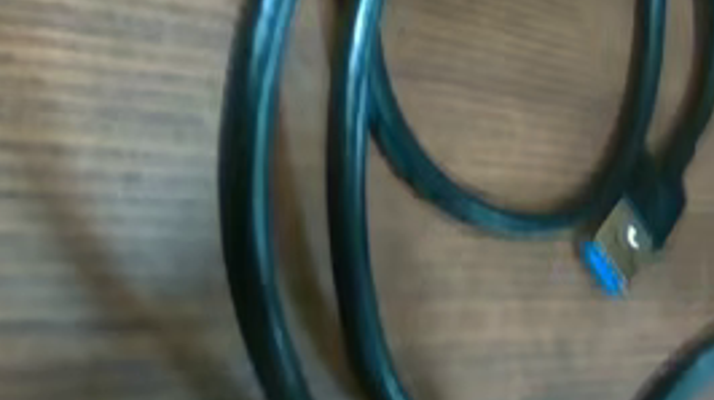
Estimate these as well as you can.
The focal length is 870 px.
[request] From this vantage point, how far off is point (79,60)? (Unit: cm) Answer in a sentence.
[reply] Relative to the camera, point (79,60) sits at a depth of 10.7 centimeters.
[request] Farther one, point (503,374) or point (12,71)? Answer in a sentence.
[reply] Ranking point (503,374) and point (12,71) by depth, the farther comes out as point (503,374).
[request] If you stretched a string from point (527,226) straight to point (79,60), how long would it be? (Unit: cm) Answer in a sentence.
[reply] As the crow flies, point (527,226) to point (79,60) is 9.0 centimeters.
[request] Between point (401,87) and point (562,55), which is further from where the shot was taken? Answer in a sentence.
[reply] Of point (562,55) and point (401,87), the one with the larger depth is point (562,55).
